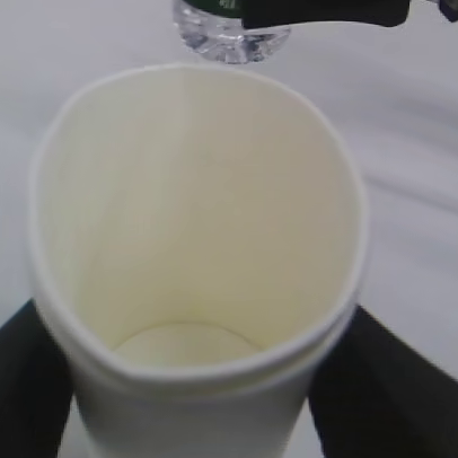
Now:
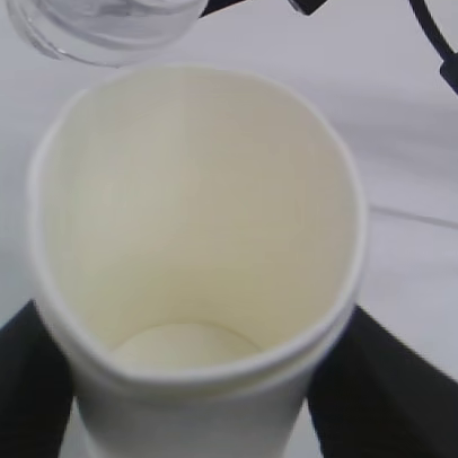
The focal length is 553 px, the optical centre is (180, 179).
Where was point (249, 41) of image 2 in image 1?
[402, 50]
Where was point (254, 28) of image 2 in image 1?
[408, 42]
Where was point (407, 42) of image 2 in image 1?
out of view
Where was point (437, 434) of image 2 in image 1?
on the gripper
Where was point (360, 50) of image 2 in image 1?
out of view
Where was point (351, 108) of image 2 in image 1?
out of view
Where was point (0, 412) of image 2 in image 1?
on the gripper
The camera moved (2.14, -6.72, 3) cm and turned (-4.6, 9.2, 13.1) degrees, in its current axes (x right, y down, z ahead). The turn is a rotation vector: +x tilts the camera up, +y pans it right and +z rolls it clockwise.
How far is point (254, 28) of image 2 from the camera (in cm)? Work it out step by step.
Match in image 1: (408, 42)
Lens distortion: small
Corrected for the turn = (408, 42) rotated by (4.6, -9.2, -13.1) degrees = (275, -36)
Parallax in y = -36 - 28 = -64 px
Pixels from centre = -36 - 179 = -215 px
Depth = (focal length * move down - pixels from centre * move ahead) / parallax = (553 * (-6.72) - (-215) * 3) / (-64) = (-3716.16 - (-645)) / (-64) = -3071.16 / (-64) = 48.0 cm
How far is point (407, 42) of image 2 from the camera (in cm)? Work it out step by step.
Match in image 1: out of view, so can't triangulate
Depth ≈ 47.5 cm
